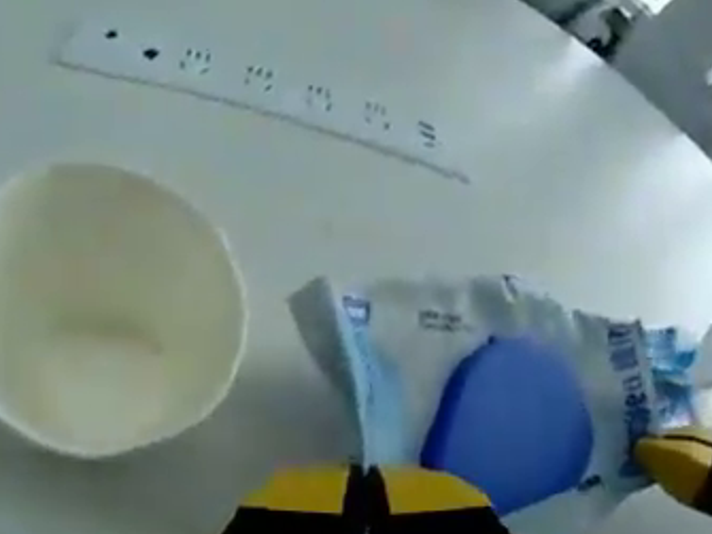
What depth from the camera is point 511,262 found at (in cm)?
27.3

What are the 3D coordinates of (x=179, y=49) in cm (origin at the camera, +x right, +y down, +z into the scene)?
(-11.4, -13.5, 24.6)

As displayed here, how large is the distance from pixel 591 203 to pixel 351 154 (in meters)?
0.226

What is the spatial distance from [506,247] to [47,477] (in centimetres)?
27.8

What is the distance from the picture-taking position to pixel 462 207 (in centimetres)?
27.9

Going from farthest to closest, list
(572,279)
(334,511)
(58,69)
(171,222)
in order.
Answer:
(572,279) → (58,69) → (171,222) → (334,511)

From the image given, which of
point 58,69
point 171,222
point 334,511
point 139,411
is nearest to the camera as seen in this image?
point 334,511

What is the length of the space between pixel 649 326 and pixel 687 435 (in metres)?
0.161

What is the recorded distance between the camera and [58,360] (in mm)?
139

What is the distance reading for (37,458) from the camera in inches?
5.13

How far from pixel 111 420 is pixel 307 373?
8.6cm

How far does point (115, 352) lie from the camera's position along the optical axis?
0.502ft

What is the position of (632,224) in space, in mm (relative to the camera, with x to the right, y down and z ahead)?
(261, -39, 370)

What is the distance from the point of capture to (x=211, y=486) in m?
0.156

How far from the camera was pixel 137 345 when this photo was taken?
0.156 meters

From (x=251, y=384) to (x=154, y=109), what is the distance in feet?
0.510

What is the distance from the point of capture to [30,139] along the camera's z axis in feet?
0.598

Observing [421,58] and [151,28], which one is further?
[421,58]

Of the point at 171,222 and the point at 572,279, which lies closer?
the point at 171,222

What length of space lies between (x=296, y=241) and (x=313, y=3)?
228 mm

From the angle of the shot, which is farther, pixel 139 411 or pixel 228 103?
pixel 228 103

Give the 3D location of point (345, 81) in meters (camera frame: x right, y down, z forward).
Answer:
(-0.009, -0.125, 0.289)

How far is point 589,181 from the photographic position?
366 mm
